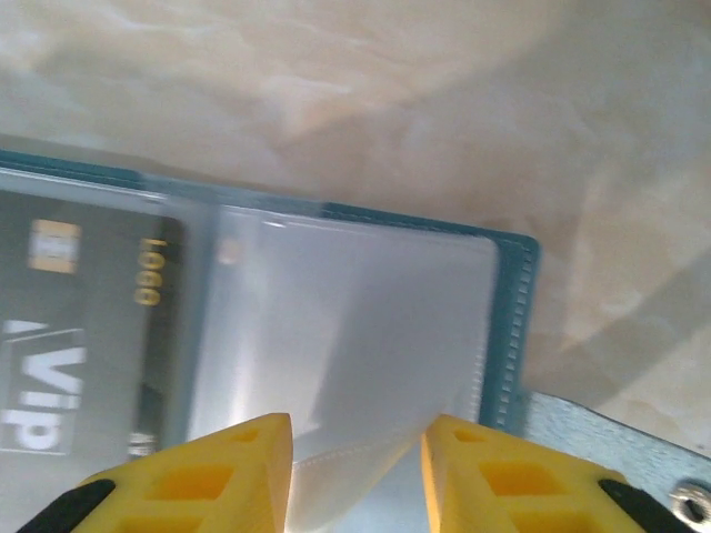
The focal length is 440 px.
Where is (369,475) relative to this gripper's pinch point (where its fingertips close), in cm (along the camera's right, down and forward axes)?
(0.3, 1.8, 2.1)

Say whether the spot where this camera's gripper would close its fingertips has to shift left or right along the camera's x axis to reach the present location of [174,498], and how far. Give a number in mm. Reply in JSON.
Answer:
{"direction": "left", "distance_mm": 29}

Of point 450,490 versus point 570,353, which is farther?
point 570,353

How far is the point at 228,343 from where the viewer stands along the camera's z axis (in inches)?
4.10

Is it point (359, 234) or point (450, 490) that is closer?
point (450, 490)

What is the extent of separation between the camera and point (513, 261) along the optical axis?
113mm

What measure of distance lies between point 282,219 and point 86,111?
0.054m

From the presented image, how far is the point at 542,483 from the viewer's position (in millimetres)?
69

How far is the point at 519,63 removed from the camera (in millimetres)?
117

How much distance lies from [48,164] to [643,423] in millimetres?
175

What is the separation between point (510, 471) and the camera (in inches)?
2.81

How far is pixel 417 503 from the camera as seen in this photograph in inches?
4.65

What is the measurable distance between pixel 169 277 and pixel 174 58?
0.054 metres

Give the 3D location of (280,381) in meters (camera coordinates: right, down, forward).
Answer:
(-0.019, 0.027, 0.107)

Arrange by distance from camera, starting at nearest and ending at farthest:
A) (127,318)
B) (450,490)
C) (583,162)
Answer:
(450,490) → (127,318) → (583,162)

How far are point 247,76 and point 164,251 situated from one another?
0.157 feet

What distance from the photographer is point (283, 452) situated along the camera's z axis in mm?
83

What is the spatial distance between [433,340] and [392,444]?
0.029m

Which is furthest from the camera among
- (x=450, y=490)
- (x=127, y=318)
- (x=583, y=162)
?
(x=583, y=162)

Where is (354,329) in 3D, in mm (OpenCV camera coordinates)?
(0, 14, 108)

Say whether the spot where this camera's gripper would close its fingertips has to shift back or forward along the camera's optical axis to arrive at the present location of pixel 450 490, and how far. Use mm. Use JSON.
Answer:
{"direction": "back", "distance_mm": 23}

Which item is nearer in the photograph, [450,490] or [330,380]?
[450,490]

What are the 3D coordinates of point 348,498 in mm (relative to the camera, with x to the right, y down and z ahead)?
(-2, 60, 114)

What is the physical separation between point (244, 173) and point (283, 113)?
0.018 m

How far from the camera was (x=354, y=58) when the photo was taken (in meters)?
0.111

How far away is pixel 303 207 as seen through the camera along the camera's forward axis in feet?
0.362

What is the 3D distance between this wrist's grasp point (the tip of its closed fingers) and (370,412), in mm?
18
